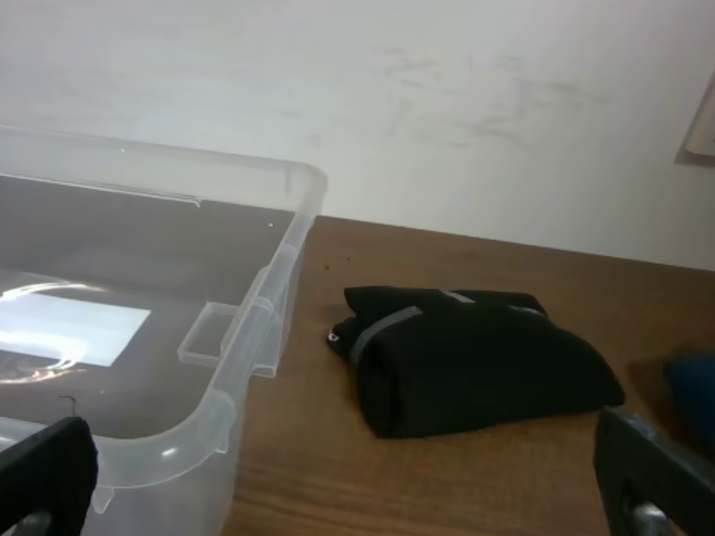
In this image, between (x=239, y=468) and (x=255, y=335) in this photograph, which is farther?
(x=239, y=468)

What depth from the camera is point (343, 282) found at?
1.610 ft

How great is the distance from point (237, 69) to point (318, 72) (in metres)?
0.10

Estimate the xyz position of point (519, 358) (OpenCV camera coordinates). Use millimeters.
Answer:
(115, 65, 354)

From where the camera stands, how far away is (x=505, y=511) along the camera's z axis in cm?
28.6

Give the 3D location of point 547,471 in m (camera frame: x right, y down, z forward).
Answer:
(0.121, 0.130, 0.317)

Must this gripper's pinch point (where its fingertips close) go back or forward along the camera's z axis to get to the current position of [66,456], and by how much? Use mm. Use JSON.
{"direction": "back", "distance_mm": 19}

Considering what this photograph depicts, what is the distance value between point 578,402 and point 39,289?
449 millimetres

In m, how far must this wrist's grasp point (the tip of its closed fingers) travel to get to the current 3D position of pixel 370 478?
0.22

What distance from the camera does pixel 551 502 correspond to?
0.974 ft

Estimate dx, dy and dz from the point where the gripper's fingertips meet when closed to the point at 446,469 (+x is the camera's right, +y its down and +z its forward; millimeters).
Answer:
(62, 92, 211)

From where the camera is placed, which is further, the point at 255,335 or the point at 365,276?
the point at 365,276

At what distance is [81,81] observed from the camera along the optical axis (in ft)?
1.87

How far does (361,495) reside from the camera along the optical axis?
282 millimetres

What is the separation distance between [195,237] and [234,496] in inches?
8.00

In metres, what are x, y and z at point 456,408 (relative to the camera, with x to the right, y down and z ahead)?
(0.065, 0.092, 0.323)

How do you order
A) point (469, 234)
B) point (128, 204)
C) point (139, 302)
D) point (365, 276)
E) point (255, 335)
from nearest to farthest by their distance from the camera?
point (255, 335) < point (128, 204) < point (139, 302) < point (365, 276) < point (469, 234)

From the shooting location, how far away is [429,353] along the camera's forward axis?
13.02 inches

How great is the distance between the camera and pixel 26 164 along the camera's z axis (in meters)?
0.37

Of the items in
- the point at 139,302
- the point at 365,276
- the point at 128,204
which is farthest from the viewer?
the point at 365,276

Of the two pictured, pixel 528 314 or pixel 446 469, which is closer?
pixel 446 469

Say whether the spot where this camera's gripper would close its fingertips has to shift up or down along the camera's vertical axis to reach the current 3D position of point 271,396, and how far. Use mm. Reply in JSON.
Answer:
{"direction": "down", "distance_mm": 57}

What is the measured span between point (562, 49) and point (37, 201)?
54.6 cm

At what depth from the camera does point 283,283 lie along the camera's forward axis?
0.24 meters

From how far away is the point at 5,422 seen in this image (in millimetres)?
132

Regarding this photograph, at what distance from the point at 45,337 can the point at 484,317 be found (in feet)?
1.11

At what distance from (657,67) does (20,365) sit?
2.220ft
